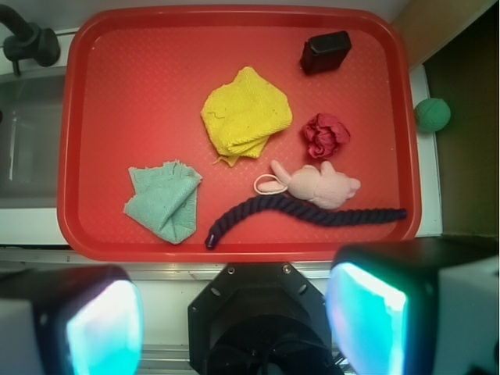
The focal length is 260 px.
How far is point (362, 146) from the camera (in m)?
0.304
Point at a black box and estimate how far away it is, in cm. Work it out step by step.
Position in the image: (326, 52)
Edges: (301, 58), (351, 46)
Size in pixels = √((351 - 301)² + (58 - 46)²) = 51 px
True size ≈ 5.6 cm
Depth = focal length · true size / size in pixels = 260 · 5.6 / 51 = 28.5 cm
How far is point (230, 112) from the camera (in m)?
0.288
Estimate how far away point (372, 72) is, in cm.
31.4
